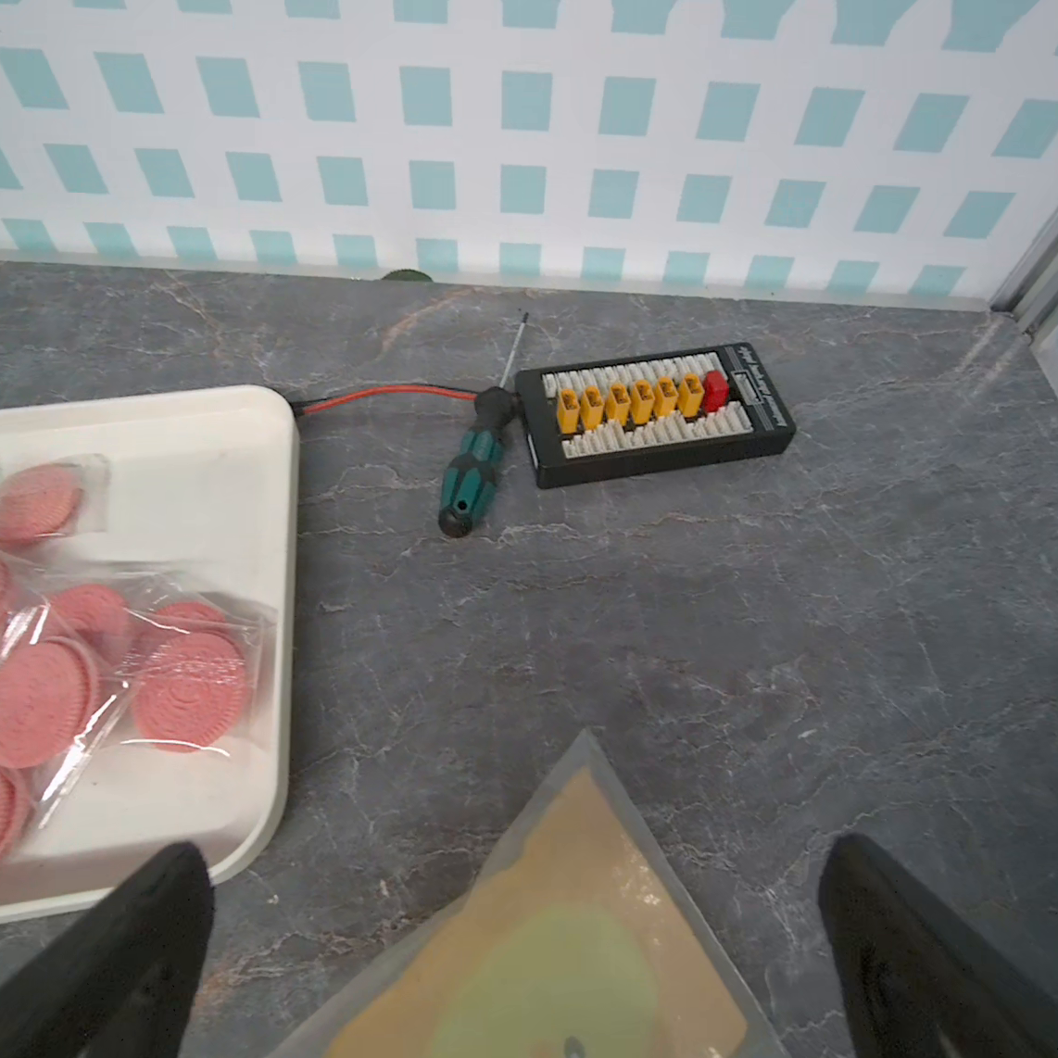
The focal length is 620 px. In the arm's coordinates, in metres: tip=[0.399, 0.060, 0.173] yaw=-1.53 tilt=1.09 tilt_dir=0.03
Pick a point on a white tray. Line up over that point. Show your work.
White tray: at (203, 449)
Going straight down, the gripper lands at: (502, 970)
Offset right in the picture ~ -0.166 m
Offset up in the picture ~ 0.221 m
Picture right, in the arm's axes = (cos(yaw), sin(yaw)) = (cos(-1.53), sin(-1.53)) = (0.041, -0.999)
Picture up, in the arm's axes = (-sin(yaw), cos(yaw)) = (0.999, 0.041)
Move = offset right * picture right + offset up * picture up = -0.166 * (0.041, -0.999) + 0.221 * (0.999, 0.041) = (0.214, 0.175) m
Target = tip + move = (0.399, 0.060) + (0.214, 0.175) = (0.613, 0.235) m
Distance to move = sqrt(0.214**2 + 0.175**2) = 0.276 m
Already lined up (within 0.02 m)? 0.276 >= 0.02, so no
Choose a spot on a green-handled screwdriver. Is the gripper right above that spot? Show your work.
Green-handled screwdriver: at (469, 484)
Going straight down, the gripper lands at: (502, 970)
Offset right in the picture ~ -0.019 m
Offset up in the picture ~ 0.188 m
Picture right, in the arm's axes = (cos(yaw), sin(yaw)) = (cos(-1.53), sin(-1.53)) = (0.041, -0.999)
Picture up, in the arm's axes = (-sin(yaw), cos(yaw)) = (0.999, 0.041)
Move = offset right * picture right + offset up * picture up = -0.019 * (0.041, -0.999) + 0.188 * (0.999, 0.041) = (0.187, 0.027) m
Target = tip + move = (0.399, 0.060) + (0.187, 0.027) = (0.586, 0.087) m
Distance to move = sqrt(0.187**2 + 0.027**2) = 0.189 m
Lined up (within 0.02 m)? 0.189 >= 0.02, so no
